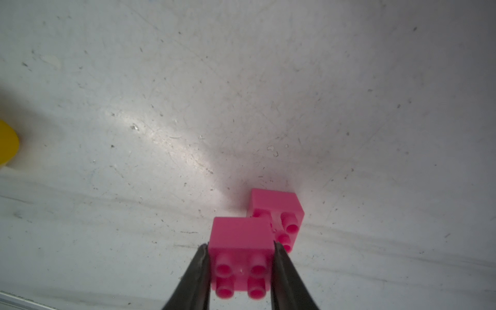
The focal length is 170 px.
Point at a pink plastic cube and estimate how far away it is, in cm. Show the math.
Position in the image: (241, 239)
Opposite edges: (210, 257), (273, 258)
Size in the image = sqrt((273 - 210)^2 + (258 - 257)^2) = 63 px
True size ≈ 2.9 cm
Depth = focal length * true size / size in the image = 170 * 2.9 / 63 = 7.8 cm
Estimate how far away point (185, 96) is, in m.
0.10
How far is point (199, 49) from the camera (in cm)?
8.6
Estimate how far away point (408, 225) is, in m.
0.13
